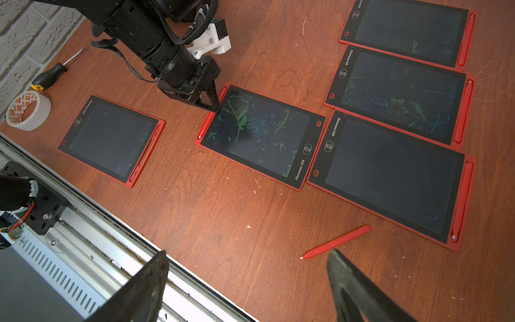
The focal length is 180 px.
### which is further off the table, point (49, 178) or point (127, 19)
point (127, 19)

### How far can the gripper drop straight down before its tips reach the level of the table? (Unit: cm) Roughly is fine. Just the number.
21

